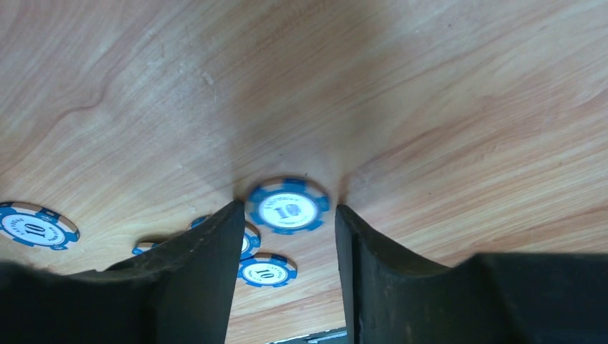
<question>Figure out whether the blue-and-white striped poker chip at pixel 32,225 lies left or right of the hand.</question>
<answer>left</answer>
<question>Tell me how far into the scene the blue-and-white striped poker chip at pixel 32,225 sits, measured from the camera. (in inches) Roughly is fine.</question>
<answer>6</answer>
